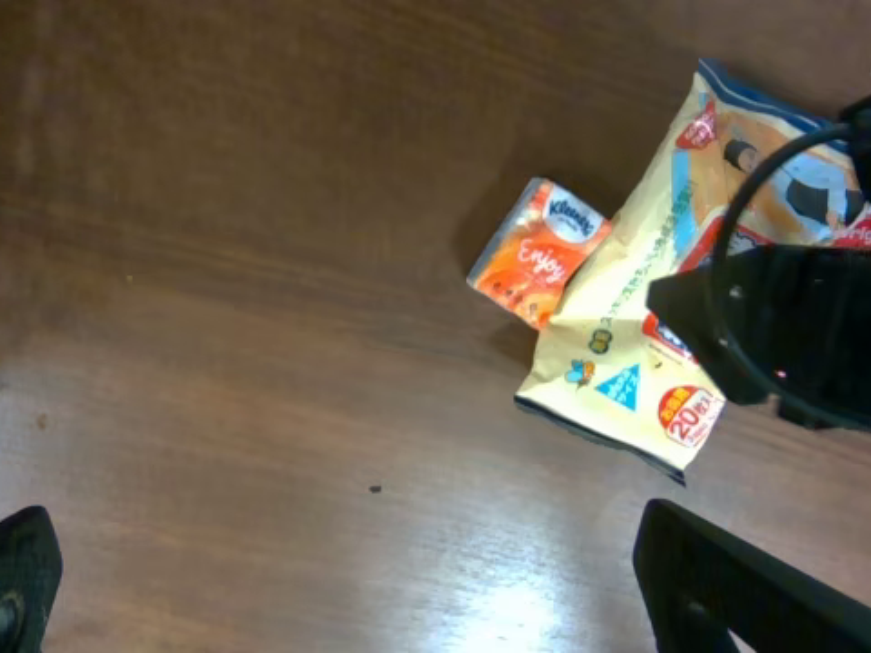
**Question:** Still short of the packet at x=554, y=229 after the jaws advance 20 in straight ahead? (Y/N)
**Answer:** N

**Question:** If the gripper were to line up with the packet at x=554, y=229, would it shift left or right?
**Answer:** right

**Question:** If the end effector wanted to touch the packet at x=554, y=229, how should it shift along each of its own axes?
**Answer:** right 4.5 in, down 1.0 in, forward 10.1 in

